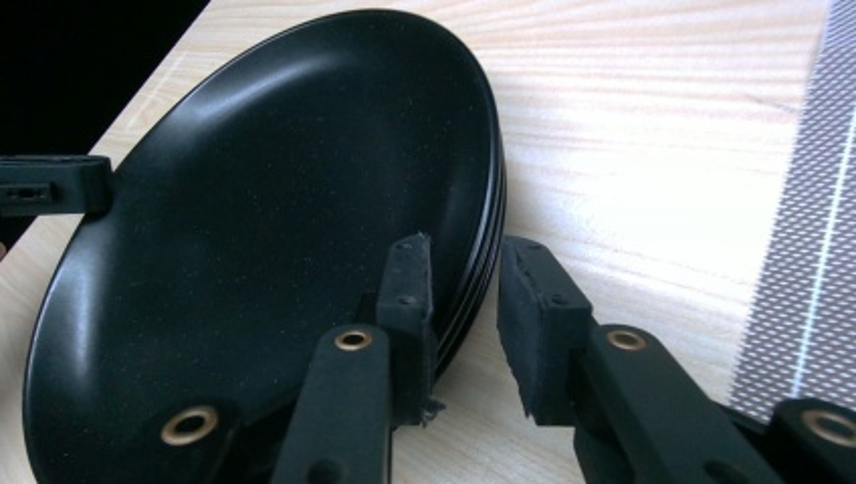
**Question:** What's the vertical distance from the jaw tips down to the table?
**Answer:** 48 mm

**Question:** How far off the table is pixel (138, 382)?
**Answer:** 20 mm

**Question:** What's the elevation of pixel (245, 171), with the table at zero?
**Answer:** 21 mm

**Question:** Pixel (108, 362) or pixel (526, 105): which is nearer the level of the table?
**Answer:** pixel (526, 105)

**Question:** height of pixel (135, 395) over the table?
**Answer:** 20 mm

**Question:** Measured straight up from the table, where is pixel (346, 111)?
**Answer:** 24 mm

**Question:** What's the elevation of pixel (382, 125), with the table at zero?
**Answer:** 23 mm

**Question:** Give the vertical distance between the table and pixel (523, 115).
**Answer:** 0 mm

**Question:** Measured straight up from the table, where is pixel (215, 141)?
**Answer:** 30 mm

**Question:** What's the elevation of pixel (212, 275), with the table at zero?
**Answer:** 15 mm

